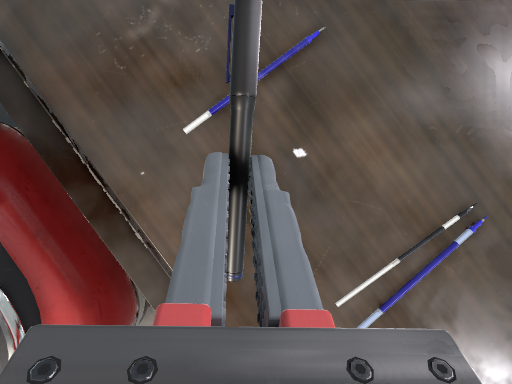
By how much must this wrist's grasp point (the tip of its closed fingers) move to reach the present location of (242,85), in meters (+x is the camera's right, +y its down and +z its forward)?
(0.003, -0.038, -0.016)

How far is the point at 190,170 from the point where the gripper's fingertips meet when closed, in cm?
6.9

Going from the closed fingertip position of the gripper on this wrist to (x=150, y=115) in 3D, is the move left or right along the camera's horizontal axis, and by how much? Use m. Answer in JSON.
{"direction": "left", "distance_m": 0.065}

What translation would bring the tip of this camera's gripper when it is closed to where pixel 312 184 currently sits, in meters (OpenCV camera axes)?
(0.049, 0.007, 0.063)

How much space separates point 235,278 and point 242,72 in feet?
0.338

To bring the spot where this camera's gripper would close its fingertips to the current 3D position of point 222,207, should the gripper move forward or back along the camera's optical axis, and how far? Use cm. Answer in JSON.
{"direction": "back", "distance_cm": 5.0}

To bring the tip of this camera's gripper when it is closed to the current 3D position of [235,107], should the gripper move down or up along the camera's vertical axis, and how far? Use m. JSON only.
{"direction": "up", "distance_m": 0.028}

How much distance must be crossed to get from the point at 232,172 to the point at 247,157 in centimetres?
1.1

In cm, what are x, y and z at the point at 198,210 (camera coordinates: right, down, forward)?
(-2.0, 0.7, 11.3)

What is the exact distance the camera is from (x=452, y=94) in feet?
0.793

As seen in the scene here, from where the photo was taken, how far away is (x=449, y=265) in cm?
23.5

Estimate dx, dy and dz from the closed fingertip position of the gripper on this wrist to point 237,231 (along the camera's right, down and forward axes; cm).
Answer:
(0.0, 3.2, -0.3)

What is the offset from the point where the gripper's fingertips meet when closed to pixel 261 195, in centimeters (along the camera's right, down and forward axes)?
(1.1, 1.4, -3.9)

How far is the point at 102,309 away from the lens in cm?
42.9

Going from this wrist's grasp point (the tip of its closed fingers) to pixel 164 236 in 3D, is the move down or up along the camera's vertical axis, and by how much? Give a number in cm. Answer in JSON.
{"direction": "down", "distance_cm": 4.3}

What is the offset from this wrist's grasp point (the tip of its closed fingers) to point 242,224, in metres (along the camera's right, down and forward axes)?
(0.002, 0.029, -0.002)

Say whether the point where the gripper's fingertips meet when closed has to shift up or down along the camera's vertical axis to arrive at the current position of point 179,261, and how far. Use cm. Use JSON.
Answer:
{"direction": "down", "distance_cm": 3.2}

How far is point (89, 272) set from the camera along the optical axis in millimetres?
438

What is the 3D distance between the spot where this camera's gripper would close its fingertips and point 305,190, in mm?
78
